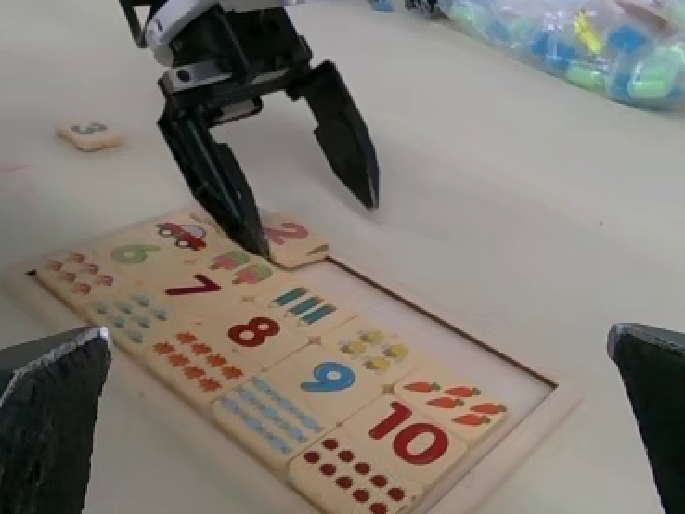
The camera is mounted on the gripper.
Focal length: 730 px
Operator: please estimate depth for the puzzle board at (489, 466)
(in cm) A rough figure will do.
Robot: 26
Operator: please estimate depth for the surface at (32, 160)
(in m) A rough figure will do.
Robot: 0.40
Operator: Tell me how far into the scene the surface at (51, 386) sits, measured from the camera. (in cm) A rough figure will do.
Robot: 8
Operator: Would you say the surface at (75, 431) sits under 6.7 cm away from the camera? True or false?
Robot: false
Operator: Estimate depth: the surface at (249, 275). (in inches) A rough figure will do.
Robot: 13
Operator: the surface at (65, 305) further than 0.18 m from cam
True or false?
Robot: true
